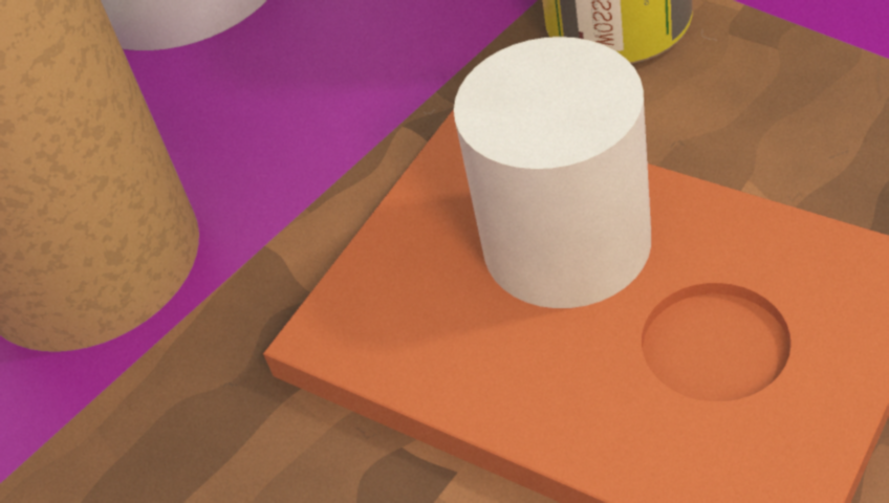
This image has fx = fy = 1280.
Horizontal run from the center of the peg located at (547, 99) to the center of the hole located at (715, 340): 5.7 cm
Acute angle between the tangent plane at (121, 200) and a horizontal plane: 89 degrees
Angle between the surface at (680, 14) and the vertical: 0 degrees
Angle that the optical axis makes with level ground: 49 degrees
